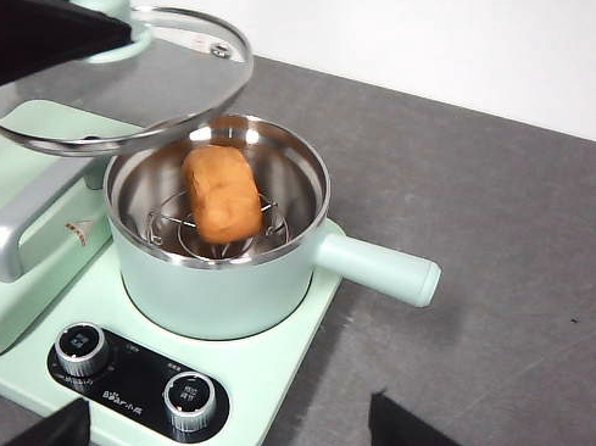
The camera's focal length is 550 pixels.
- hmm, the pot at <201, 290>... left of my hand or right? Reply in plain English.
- For the pot at <201, 290>, it's left.
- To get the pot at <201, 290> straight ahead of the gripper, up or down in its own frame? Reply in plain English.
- It's down.
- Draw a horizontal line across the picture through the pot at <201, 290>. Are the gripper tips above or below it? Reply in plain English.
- In the picture, the gripper tips are below the pot at <201, 290>.
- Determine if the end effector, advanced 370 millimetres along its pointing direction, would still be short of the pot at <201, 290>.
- No
